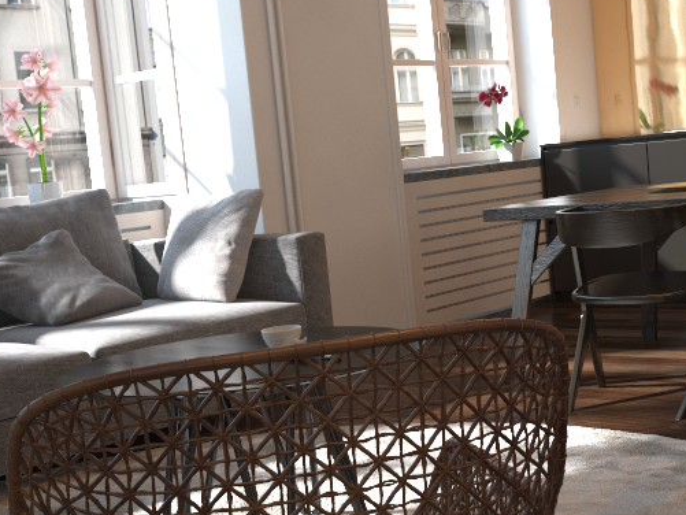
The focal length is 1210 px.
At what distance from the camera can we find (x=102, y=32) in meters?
5.64

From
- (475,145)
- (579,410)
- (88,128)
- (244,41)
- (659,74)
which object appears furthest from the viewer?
(475,145)

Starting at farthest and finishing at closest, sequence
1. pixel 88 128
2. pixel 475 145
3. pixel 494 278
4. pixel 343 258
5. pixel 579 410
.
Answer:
1. pixel 475 145
2. pixel 88 128
3. pixel 494 278
4. pixel 343 258
5. pixel 579 410

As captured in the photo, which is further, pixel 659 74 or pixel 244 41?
pixel 659 74

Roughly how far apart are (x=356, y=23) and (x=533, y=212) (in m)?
1.67

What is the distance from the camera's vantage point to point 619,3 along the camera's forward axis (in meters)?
6.99

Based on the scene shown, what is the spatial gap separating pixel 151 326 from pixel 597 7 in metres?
4.10

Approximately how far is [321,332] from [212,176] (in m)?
2.28

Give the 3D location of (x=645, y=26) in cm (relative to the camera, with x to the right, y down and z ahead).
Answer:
(173, -132, 690)

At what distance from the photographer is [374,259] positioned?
5.62m

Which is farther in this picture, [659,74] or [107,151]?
[659,74]

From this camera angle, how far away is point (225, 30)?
510 cm

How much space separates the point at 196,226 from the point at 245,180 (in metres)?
0.61

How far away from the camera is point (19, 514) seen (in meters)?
1.33

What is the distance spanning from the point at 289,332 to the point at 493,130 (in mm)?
51331

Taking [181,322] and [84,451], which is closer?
[84,451]

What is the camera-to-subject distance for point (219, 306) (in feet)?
14.3

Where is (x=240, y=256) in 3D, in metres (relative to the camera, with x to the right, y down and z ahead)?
(-0.38, 0.00, 4.48)

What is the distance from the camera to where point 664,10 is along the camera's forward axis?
681 cm

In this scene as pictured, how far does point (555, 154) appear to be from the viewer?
6.59 meters

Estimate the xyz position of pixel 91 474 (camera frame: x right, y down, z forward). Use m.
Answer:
(-0.78, 0.68, 3.78)

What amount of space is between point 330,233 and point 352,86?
0.69 metres

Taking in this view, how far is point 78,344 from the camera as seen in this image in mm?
3850
